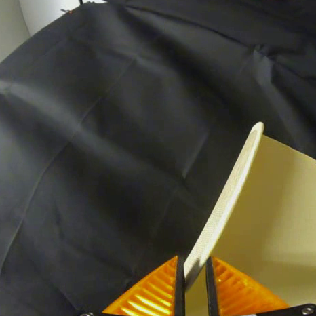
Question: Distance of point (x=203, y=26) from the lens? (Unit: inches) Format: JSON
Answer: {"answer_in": 28.0}

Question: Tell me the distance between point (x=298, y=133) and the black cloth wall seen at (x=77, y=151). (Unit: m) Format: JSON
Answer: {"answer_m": 0.772}

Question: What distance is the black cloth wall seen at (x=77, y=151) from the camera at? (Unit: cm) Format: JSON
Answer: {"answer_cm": 67.6}

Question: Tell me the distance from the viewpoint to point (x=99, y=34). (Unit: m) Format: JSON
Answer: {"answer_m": 0.788}

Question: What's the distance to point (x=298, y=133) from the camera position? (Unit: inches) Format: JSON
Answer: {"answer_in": 27.5}

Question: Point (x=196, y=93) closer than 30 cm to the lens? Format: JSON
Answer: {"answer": false}

